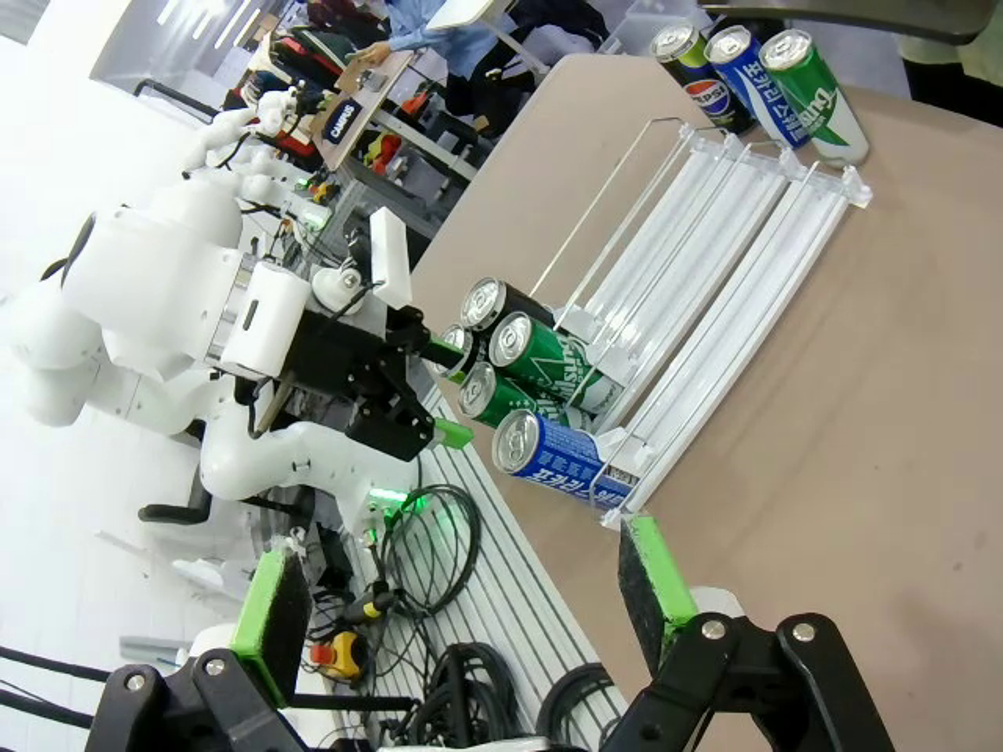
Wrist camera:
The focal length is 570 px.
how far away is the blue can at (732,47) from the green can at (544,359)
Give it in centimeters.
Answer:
33.6 centimeters
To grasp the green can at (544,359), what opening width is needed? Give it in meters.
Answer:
0.055 meters
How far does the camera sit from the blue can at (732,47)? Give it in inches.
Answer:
16.4 inches
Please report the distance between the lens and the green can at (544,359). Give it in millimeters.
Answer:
483 millimeters
